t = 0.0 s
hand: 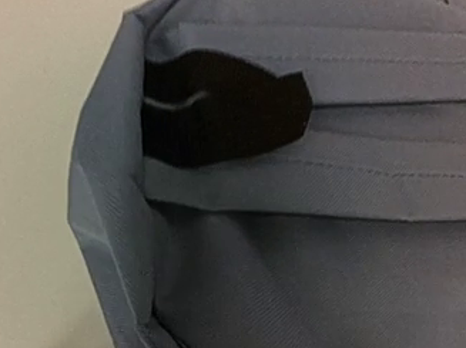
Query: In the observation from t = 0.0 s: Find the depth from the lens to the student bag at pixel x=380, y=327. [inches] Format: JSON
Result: {"result_in": 7.6}
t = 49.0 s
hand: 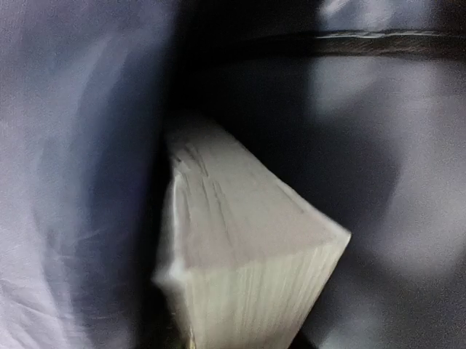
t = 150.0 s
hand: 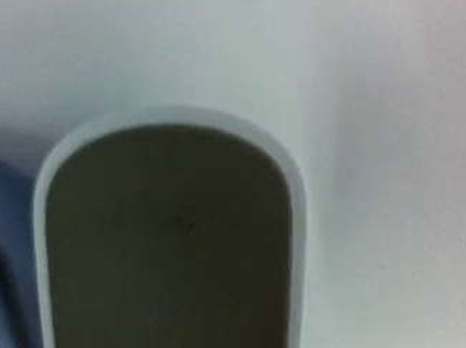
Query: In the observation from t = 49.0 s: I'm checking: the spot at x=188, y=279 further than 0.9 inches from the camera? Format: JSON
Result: {"result": true}
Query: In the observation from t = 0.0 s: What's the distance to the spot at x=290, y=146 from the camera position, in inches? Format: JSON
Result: {"result_in": 8.7}
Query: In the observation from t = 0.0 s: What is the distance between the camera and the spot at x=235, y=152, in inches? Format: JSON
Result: {"result_in": 8.3}
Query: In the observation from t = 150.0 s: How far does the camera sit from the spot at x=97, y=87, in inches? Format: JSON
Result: {"result_in": 13.0}
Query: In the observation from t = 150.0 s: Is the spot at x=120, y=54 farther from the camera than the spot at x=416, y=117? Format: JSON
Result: {"result": true}
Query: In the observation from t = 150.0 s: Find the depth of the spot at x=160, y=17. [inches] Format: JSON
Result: {"result_in": 12.2}
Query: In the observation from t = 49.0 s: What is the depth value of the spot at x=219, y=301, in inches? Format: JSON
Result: {"result_in": 2.0}
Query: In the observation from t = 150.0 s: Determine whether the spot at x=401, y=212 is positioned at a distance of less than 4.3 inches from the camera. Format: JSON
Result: {"result": false}
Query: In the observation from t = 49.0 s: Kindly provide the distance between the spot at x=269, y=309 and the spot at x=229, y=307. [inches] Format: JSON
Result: {"result_in": 0.4}
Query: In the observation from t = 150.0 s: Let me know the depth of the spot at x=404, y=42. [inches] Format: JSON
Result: {"result_in": 9.2}
